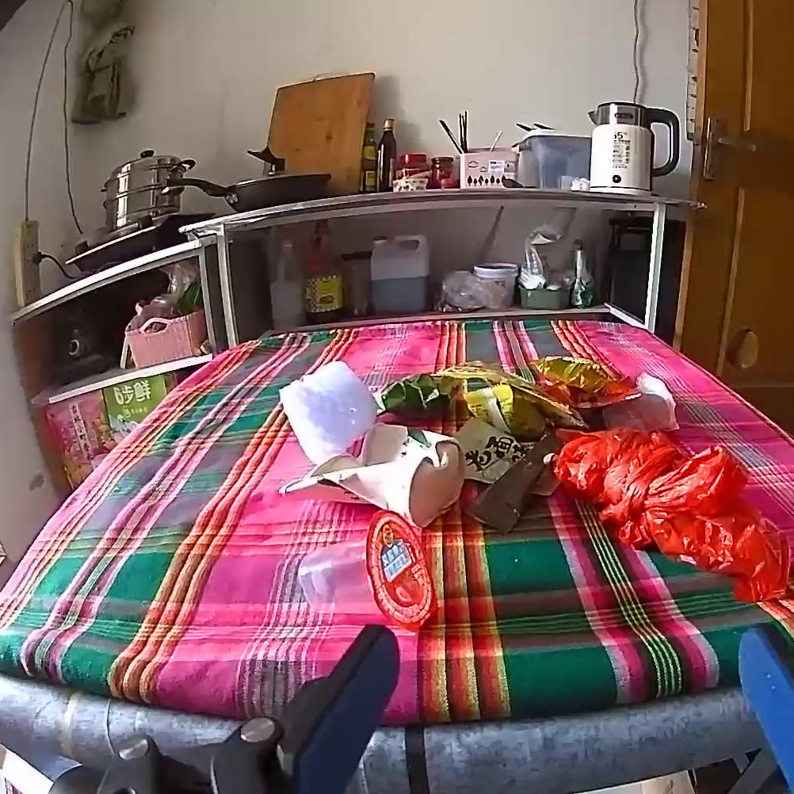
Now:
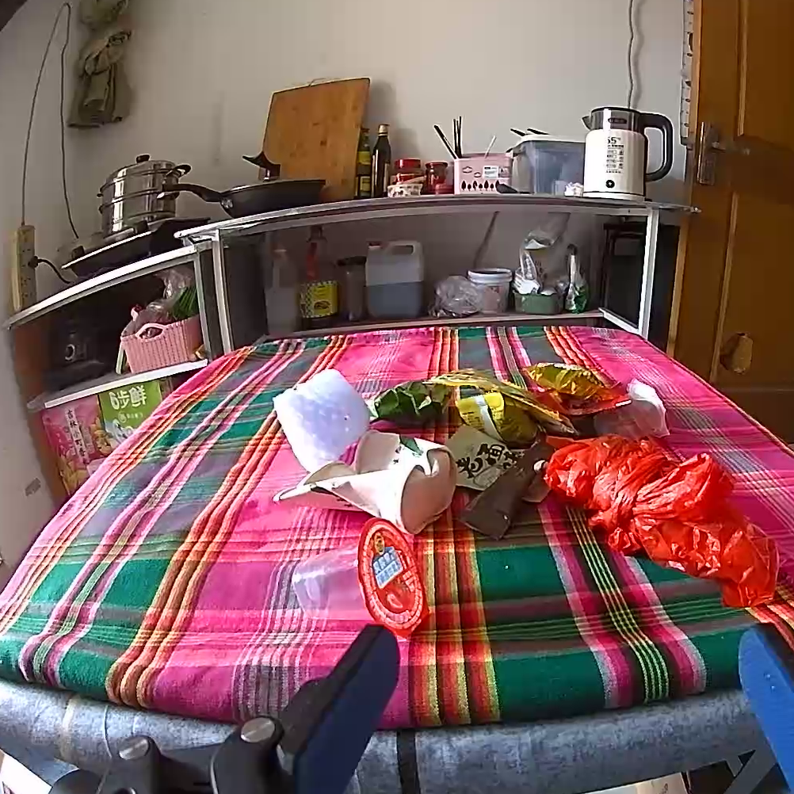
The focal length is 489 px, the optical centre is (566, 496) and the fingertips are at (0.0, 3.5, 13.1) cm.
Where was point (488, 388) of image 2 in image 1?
[496, 381]
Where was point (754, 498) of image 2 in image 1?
[764, 493]
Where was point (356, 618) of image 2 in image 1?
[364, 611]
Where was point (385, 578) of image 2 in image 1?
[393, 571]
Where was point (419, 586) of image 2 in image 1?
[428, 580]
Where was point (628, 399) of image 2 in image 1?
[638, 393]
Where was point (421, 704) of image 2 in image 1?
[430, 699]
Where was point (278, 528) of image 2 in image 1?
[284, 521]
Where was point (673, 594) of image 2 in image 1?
[685, 588]
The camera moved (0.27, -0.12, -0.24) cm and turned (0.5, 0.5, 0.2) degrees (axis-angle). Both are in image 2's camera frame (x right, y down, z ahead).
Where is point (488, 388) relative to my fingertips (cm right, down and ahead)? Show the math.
Match in image 1: (496, 381)
Lens distortion: small
Corrected for the turn = (496, 381) rotated by (-0.5, -0.5, -0.2) degrees = (491, 386)
Shift in x = 491 − 488 = 3 px, too small to triangulate
Depth ≈ 29.3 cm
Right of the camera ≈ -4.8 cm
Down from the camera ≈ -6.6 cm
From the fingertips = (right, down, depth) − fingertips = (-4.8, -6.6, 29.3) − (0.0, 3.5, 13.1) = (-4.8, -10.1, 16.2) cm
Between the fingers? no
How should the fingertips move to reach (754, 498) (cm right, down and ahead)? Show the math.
Match in image 1: (764, 493)
Lens distortion: small
Corrected for the turn = (764, 493) rotated by (-0.5, -0.5, -0.2) degrees = (759, 497)
Shift in x = 759 − 754 = 5 px, too small to triangulate
Depth ≈ 28.9 cm
Right of the camera ≈ 11.7 cm
Down from the camera ≈ 0.1 cm
From the fingertips = (right, down, depth) − fingertips = (11.7, 0.1, 28.9) − (0.0, 3.5, 13.1) = (11.7, -3.4, 15.8) cm
Between the fingers? no
